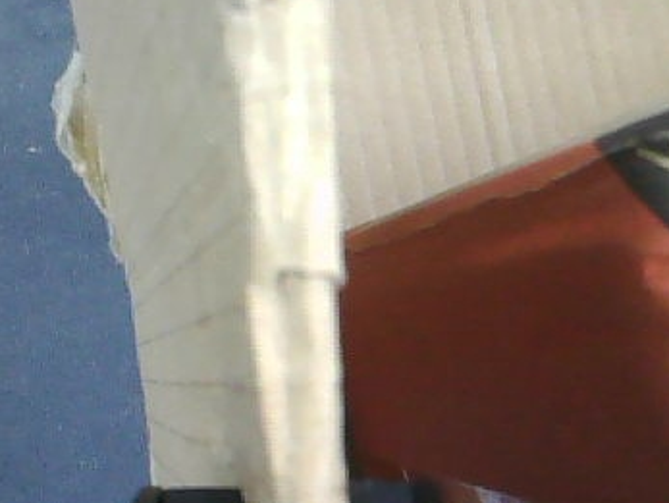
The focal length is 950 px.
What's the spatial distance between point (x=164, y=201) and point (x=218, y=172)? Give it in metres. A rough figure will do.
~0.03 meters

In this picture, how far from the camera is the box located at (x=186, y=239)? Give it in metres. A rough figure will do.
0.12 meters.

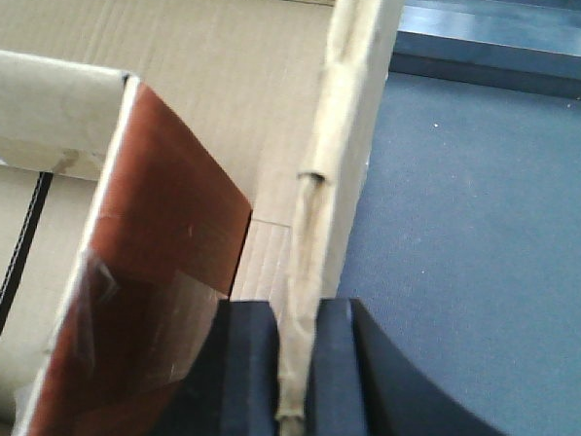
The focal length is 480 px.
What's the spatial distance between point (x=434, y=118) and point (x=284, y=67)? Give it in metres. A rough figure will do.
~0.54 meters

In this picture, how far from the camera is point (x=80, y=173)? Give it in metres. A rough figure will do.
0.28 meters.

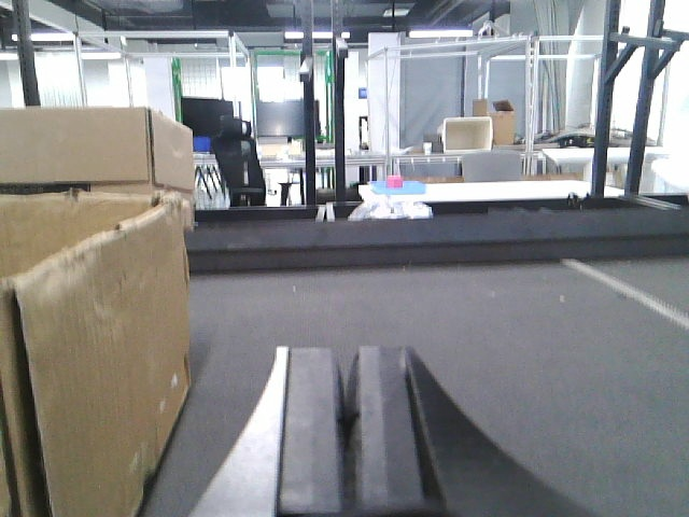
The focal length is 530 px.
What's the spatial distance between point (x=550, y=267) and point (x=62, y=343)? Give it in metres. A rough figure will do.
~0.87 meters

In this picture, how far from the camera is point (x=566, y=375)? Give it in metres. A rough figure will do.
0.55 meters.

